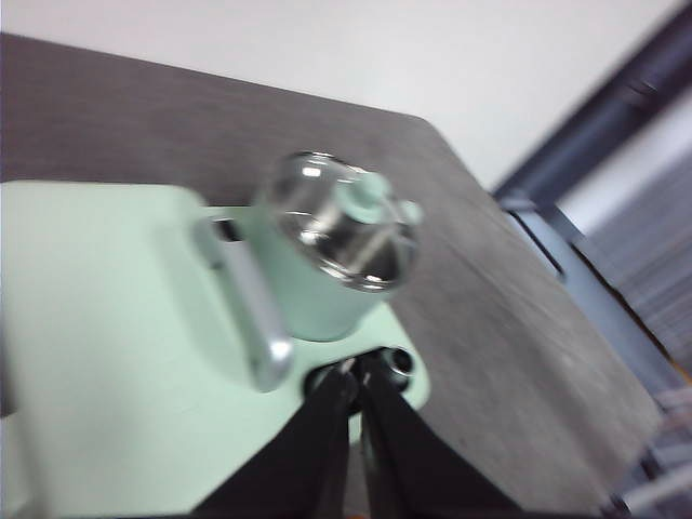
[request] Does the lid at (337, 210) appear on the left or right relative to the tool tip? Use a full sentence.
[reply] Relative to the gripper, the lid at (337, 210) is on the left.
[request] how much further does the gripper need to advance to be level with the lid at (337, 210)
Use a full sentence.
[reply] Moving straight along its axis, the tool tip reaches the level of the lid at (337, 210) after 30.4 centimetres.
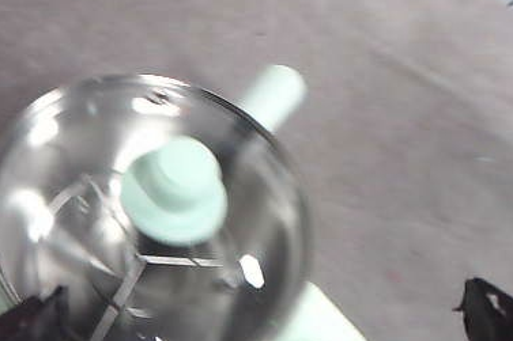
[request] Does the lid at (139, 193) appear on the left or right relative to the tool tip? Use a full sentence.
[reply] Relative to the gripper, the lid at (139, 193) is on the left.
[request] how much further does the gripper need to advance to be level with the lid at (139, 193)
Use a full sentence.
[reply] Moving straight along its axis, the tool tip reaches the level of the lid at (139, 193) after 14.2 centimetres.
